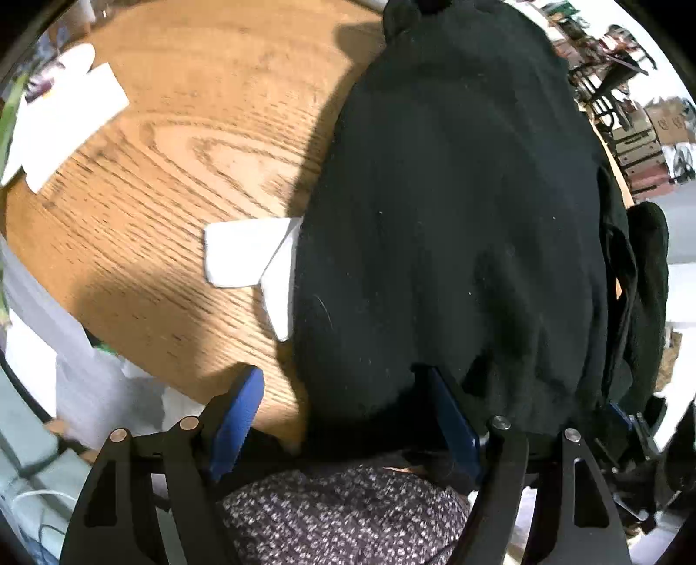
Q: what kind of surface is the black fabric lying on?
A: a round-edged wooden tabletop
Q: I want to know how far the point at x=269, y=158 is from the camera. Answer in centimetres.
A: 10.7
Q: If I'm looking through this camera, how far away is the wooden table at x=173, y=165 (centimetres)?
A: 9.6
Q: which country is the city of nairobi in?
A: kenya
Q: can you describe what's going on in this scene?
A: a wide-angle wrist view looks down past two dark gripper fingers with blue pads at a big piece of black fabric. some white pieces stick out from under the fabric and more white pieces lie off to the upper left. there's a speckled dark grey material at the bottom and a cluttered room in the background at the upper right.
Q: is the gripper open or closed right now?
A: it's open
